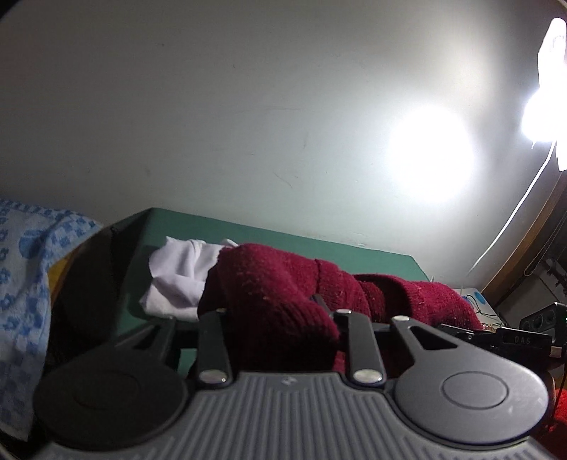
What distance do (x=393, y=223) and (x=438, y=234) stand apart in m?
0.225

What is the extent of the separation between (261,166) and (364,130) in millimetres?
240

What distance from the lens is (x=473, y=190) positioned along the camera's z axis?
0.727m

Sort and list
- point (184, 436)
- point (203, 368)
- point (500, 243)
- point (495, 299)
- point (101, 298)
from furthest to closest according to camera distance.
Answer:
1. point (495, 299)
2. point (500, 243)
3. point (101, 298)
4. point (203, 368)
5. point (184, 436)

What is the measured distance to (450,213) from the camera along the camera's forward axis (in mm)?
762

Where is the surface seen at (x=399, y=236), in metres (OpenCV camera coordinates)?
(0.325, -0.001, 0.761)

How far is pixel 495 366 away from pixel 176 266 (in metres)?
0.395

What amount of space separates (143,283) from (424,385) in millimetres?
414

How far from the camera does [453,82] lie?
0.489 m

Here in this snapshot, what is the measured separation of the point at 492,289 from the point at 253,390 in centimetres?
167.3

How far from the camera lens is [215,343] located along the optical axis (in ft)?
0.254

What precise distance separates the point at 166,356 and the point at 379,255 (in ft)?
2.478

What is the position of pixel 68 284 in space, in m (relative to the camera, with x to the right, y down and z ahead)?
(-0.615, 0.132, 0.516)

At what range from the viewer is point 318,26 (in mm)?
377

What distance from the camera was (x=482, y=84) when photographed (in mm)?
496

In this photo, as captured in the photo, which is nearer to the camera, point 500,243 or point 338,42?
point 338,42

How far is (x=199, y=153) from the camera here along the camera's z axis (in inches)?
19.16

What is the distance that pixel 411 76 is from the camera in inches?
18.44

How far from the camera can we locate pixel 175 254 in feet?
1.271

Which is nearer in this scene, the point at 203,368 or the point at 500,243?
the point at 203,368

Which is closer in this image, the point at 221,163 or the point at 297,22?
the point at 297,22

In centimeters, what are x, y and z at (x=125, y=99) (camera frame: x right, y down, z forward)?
(-31.7, -26.1, 37.7)

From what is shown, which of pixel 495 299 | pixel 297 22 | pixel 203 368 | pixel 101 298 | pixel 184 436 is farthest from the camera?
pixel 495 299
